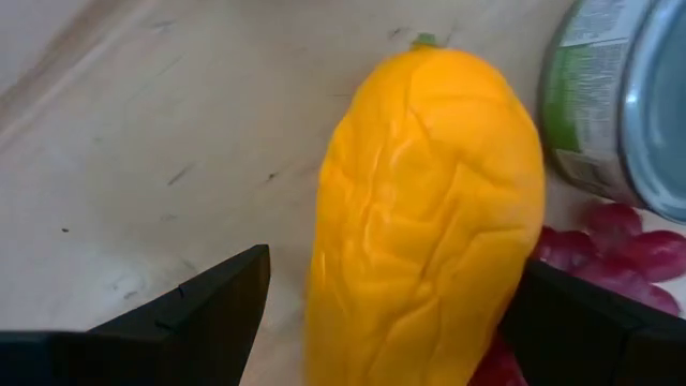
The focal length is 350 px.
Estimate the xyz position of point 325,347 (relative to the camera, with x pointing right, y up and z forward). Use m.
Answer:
(-0.005, -0.038, 0.086)

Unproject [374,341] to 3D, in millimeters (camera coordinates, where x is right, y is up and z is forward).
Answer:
(6, -32, 76)

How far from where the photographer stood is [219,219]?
10.6cm

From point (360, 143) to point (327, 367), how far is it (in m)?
0.056

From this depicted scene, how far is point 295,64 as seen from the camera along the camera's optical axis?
0.098 meters

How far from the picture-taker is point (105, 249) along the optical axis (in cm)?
10.1

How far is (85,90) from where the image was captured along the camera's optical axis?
0.291 ft

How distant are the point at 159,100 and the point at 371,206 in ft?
0.216

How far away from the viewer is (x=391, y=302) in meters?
0.074

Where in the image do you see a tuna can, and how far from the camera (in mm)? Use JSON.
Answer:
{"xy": [616, 108], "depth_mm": 94}

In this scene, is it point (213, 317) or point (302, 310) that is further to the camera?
point (302, 310)

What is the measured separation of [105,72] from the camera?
8.8 centimetres

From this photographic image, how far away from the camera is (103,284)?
0.104m

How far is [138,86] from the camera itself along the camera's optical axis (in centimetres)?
9.1

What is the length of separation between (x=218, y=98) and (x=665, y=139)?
126 millimetres

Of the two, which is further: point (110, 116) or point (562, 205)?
point (562, 205)

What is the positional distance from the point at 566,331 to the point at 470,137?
0.045 m

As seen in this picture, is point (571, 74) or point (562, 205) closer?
point (571, 74)
